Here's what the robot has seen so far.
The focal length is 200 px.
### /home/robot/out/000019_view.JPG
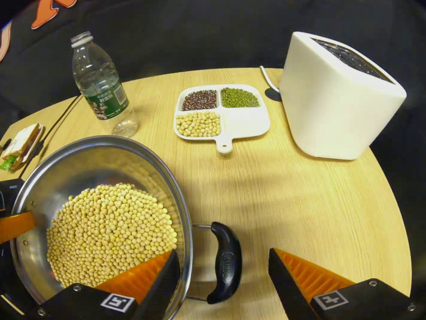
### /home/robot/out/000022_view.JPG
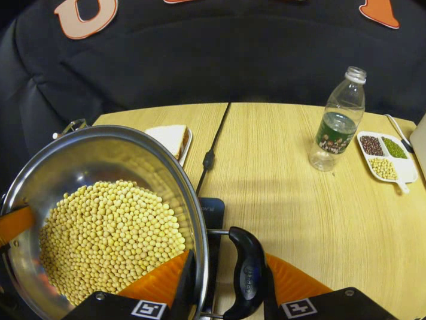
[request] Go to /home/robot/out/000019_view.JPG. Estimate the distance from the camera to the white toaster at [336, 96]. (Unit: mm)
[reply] Roughly 192 mm.
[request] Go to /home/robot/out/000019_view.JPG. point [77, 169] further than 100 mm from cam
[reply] Yes.
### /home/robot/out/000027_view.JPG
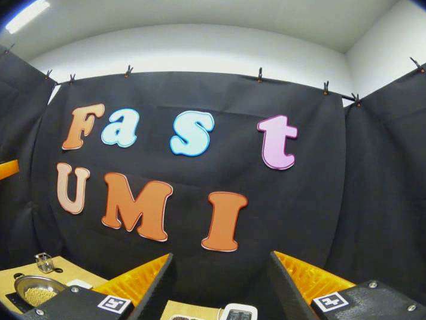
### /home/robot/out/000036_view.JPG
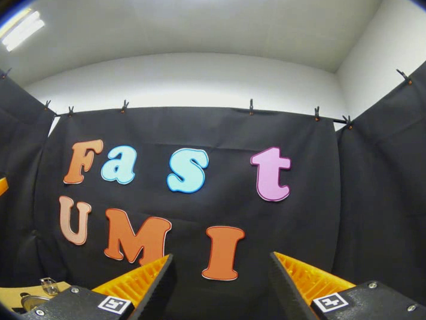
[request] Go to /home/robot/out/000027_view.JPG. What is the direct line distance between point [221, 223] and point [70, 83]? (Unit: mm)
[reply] Roughly 1374 mm.
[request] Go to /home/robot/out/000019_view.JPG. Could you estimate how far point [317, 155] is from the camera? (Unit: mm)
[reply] Roughly 267 mm.
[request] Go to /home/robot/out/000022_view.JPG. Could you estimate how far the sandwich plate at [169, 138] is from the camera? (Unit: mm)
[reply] Roughly 424 mm.
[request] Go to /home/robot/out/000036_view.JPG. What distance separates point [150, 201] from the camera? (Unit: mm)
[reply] Roughly 786 mm.
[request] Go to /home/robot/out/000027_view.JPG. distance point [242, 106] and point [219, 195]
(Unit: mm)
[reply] Roughly 444 mm.
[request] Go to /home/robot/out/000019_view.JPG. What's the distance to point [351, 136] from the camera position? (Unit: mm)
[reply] Roughly 233 mm.
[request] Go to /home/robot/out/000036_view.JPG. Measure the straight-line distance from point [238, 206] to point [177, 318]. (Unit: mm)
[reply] Roughly 664 mm.
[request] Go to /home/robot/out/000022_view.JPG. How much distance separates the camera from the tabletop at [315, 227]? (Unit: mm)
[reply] Roughly 270 mm.
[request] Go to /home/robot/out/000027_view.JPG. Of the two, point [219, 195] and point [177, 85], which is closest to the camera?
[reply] Point [219, 195].
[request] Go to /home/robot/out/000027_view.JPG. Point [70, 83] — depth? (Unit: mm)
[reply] Roughly 983 mm.
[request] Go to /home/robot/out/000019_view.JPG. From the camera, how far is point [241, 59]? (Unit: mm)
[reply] Roughly 540 mm.
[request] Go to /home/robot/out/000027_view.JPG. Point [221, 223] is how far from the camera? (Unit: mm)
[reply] Roughly 745 mm.
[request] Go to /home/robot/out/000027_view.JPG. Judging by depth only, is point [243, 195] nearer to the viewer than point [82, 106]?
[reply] Yes.
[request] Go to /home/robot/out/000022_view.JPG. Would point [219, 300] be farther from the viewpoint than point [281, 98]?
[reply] No.
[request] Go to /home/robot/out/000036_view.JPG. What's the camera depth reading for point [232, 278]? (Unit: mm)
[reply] Roughly 670 mm.
